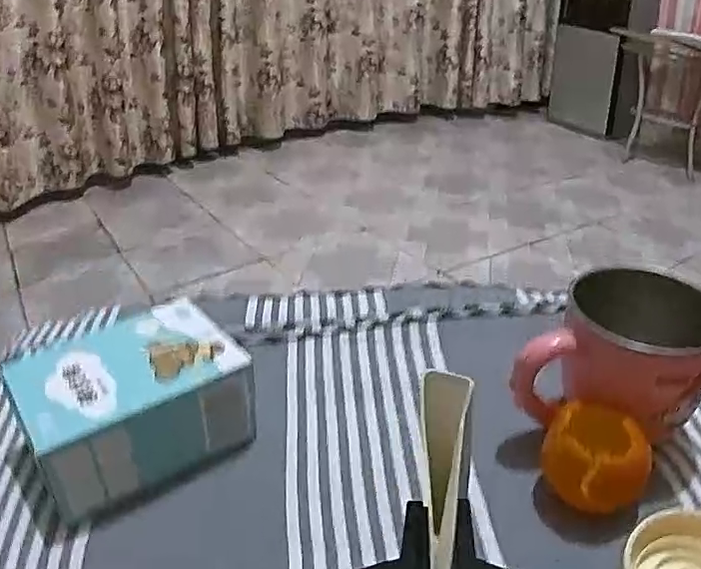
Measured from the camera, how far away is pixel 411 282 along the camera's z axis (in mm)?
1425

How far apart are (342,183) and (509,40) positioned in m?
1.324

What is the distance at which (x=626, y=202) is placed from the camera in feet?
6.272

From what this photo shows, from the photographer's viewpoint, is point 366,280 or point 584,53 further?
point 584,53

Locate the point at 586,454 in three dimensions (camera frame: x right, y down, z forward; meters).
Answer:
(0.093, 0.067, 0.225)

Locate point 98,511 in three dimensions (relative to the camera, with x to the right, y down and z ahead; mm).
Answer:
(-114, 95, 243)

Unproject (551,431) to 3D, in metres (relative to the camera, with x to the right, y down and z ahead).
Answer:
(0.083, 0.060, 0.240)

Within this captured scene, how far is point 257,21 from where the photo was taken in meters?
2.153

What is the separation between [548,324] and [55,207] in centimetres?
201.9

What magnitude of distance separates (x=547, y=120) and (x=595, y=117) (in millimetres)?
280

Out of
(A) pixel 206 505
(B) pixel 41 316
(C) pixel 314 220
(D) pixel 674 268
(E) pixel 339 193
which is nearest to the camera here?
(A) pixel 206 505

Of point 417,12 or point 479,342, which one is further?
point 417,12

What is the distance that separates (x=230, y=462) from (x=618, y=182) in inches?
83.59

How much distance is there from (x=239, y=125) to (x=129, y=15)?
0.632 metres

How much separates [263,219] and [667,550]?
1.631 m

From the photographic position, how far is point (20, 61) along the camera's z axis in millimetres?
1731

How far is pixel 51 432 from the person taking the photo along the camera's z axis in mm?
227

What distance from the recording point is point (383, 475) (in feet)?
0.878

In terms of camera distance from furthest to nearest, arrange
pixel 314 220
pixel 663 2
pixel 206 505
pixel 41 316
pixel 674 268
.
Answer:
pixel 663 2, pixel 314 220, pixel 674 268, pixel 41 316, pixel 206 505

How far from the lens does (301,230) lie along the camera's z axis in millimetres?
1692

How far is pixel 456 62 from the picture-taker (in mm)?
2665

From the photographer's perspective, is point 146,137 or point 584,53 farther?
point 584,53

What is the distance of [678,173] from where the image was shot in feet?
7.315
